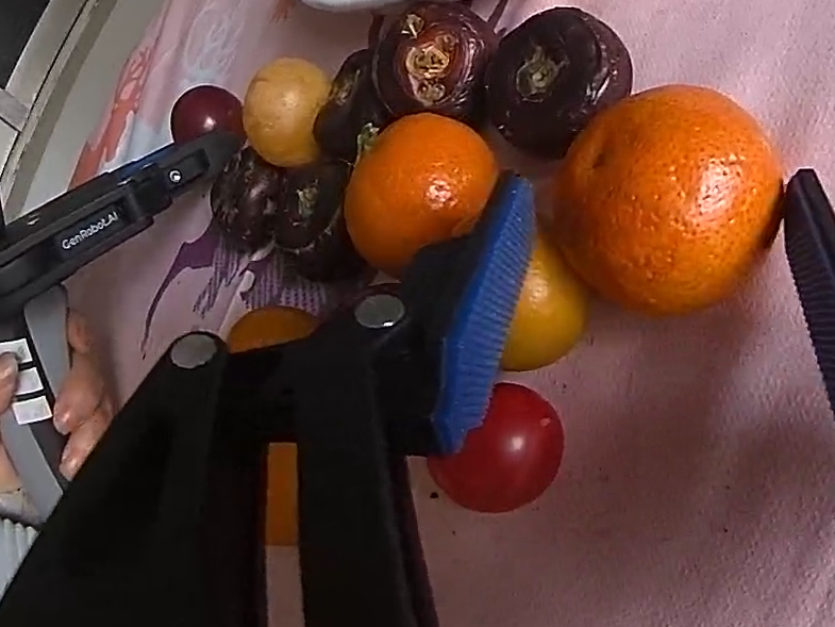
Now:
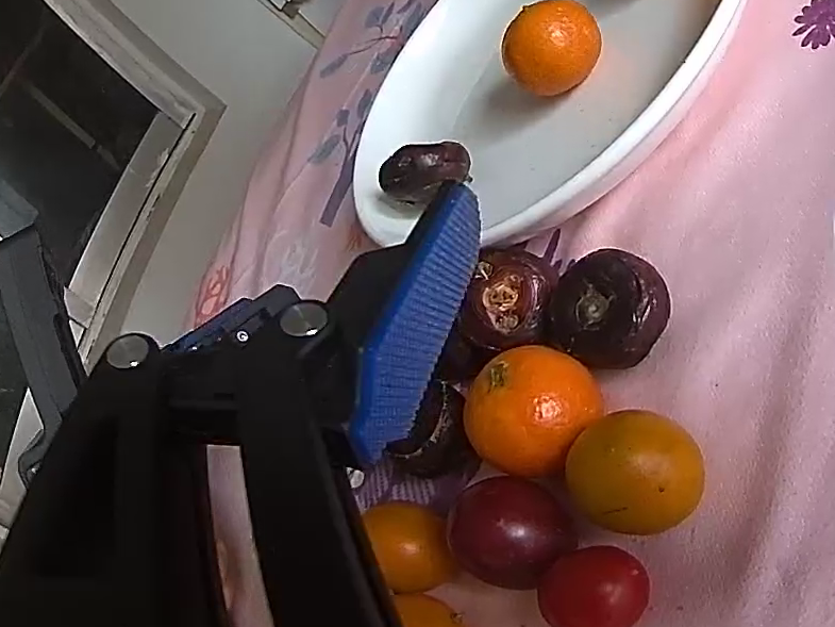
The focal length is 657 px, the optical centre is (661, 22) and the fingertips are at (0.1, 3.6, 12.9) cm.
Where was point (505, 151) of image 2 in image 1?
out of view
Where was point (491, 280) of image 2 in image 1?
[420, 39]
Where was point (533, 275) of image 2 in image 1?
[471, 38]
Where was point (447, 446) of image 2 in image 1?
[340, 240]
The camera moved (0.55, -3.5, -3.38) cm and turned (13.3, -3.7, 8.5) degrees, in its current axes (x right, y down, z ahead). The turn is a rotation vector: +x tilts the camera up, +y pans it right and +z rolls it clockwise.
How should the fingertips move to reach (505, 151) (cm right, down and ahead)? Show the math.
Same point in image 1: out of view, so can't triangulate
Depth by eye ≈ 30.6 cm
Right of the camera ≈ -7.5 cm
Down from the camera ≈ 6.2 cm
From the fingertips = (right, down, depth) − fingertips = (-7.5, 6.2, 30.6) − (0.1, 3.6, 12.9) = (-7.6, 2.6, 17.7) cm
Between the fingers? no
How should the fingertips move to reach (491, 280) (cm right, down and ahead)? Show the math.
Same point in image 1: (420, 39)
Lens distortion: too large to triangulate
Depth by eye ≈ 21.6 cm
Right of the camera ≈ -6.0 cm
Down from the camera ≈ 9.2 cm
From the fingertips = (right, down, depth) − fingertips = (-6.0, 9.2, 21.6) − (0.1, 3.6, 12.9) = (-6.1, 5.6, 8.7) cm
Between the fingers? no
